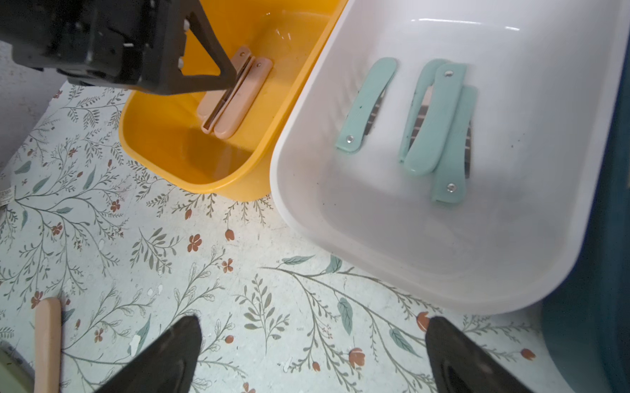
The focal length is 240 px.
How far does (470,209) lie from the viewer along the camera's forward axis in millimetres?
181

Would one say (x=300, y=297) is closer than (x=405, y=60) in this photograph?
Yes

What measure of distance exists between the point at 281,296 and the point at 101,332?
19.2cm

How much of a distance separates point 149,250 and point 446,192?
0.944 feet

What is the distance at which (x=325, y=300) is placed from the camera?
191mm

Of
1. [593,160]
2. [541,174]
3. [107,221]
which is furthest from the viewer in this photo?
[107,221]

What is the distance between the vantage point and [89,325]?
24.0cm

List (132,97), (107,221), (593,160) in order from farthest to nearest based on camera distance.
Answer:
(107,221) > (132,97) > (593,160)

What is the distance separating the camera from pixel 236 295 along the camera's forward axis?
211mm

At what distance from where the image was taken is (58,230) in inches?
11.55

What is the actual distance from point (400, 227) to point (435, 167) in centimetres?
5.0

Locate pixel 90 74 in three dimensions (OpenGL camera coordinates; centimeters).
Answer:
(-12.7, 6.4, -13.3)

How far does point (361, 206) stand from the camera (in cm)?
20.3

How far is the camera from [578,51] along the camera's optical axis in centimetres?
15.5

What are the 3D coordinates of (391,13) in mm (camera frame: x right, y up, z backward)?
(74, 166, -232)

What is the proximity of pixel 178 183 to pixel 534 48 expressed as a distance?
0.998ft

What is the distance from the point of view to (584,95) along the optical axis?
13.4cm

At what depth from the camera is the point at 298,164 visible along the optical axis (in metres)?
0.184

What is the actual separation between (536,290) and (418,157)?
0.105 m

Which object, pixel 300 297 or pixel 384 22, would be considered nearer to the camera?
pixel 300 297

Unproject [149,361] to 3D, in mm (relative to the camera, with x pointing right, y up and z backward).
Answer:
(-48, -45, -69)

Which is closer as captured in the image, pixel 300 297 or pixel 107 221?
pixel 300 297

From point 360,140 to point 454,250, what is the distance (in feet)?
0.360
